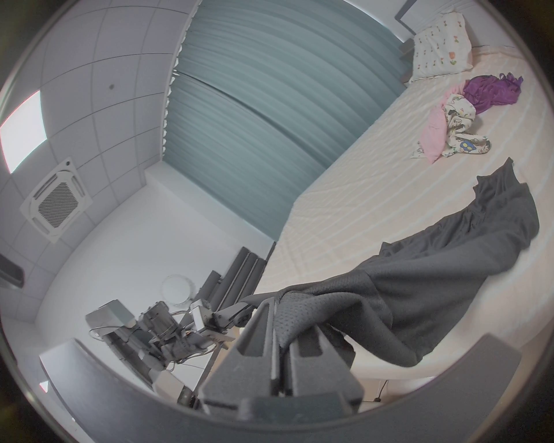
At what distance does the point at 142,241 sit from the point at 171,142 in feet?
5.85

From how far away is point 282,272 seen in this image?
82.7 cm

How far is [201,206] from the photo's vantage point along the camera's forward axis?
250.8 centimetres

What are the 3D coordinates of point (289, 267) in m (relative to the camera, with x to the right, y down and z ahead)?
(0.073, 0.245, 0.785)

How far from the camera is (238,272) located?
2321mm

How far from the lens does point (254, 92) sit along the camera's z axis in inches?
52.63

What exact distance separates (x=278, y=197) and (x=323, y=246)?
5.529 feet

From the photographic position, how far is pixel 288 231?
3.979ft

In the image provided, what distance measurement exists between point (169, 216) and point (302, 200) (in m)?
2.41

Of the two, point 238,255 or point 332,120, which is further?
point 238,255

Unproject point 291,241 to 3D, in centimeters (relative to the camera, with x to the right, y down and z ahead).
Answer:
(10.6, 13.5, 100.7)

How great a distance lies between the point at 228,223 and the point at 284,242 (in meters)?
1.77

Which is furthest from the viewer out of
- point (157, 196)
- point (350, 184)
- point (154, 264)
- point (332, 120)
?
point (157, 196)

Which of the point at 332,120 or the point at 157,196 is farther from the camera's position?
the point at 157,196

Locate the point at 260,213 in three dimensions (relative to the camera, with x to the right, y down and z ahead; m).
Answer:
(-0.272, -0.147, 2.600)

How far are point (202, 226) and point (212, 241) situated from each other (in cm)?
34.0

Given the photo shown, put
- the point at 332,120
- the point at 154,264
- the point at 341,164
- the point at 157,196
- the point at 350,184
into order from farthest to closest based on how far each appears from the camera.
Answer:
the point at 157,196 → the point at 154,264 → the point at 332,120 → the point at 341,164 → the point at 350,184

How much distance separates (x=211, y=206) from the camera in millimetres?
2606

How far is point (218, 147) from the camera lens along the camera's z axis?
1964 millimetres

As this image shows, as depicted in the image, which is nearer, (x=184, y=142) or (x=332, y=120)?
(x=332, y=120)

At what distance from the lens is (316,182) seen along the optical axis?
1456 mm

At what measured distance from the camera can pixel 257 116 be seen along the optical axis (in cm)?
151.7

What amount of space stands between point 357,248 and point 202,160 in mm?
2550
